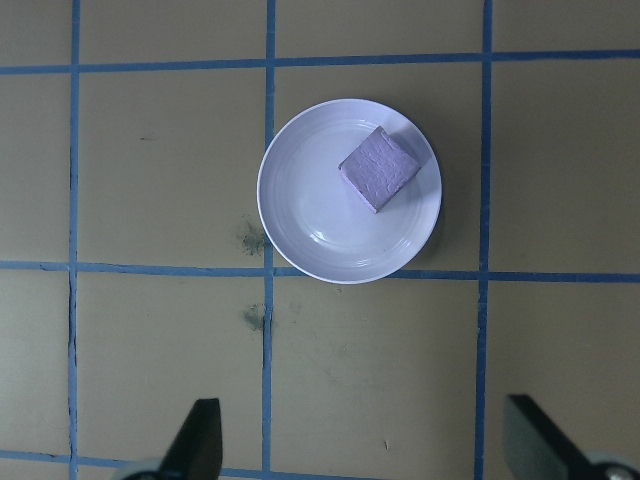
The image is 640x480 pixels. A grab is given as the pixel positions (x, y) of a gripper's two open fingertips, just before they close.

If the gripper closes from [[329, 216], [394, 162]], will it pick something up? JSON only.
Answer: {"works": false, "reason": "finger_hits_object"}

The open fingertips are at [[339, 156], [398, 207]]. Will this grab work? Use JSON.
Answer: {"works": true}

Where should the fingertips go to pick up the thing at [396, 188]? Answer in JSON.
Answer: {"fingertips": [[349, 200], [407, 143]]}

